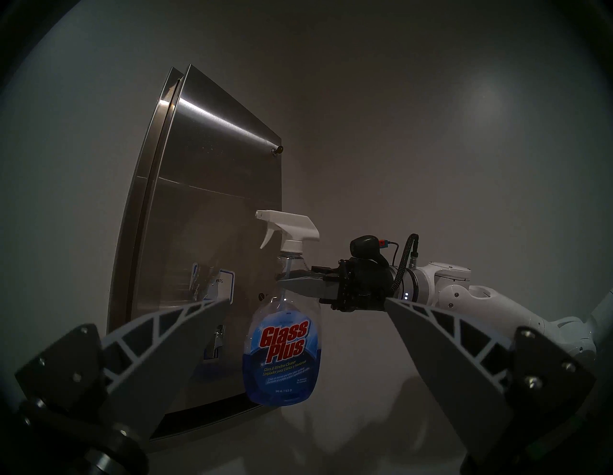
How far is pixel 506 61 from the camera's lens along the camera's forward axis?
1.970ft

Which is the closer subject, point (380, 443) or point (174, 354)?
point (174, 354)

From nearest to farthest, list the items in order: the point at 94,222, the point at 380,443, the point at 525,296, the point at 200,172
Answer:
the point at 94,222 → the point at 200,172 → the point at 525,296 → the point at 380,443

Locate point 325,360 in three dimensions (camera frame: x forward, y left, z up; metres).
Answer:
(0.706, -0.062, -0.381)

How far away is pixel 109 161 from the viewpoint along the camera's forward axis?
317mm

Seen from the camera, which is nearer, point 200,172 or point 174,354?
point 174,354

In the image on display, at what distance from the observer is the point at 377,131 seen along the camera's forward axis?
31.29 inches

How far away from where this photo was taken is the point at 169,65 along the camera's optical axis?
0.43m

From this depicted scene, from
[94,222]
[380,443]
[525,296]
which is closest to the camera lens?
[94,222]

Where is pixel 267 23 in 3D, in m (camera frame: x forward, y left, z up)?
(0.865, 0.165, 0.935)

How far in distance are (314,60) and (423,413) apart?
1430 millimetres

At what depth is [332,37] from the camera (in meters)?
1.00

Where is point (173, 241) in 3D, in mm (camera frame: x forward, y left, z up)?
(336, 198, -4)

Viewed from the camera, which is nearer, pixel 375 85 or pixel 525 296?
pixel 525 296

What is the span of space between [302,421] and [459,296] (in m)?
0.51

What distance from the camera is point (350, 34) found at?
95.1 cm

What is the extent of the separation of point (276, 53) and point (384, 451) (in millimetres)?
1450

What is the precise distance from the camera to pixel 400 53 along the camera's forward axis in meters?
0.81

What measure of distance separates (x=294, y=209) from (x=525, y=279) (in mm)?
678

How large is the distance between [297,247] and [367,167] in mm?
577

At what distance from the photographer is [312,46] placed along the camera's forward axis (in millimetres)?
1051

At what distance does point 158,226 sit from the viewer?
318mm

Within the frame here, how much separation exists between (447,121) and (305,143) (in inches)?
20.18
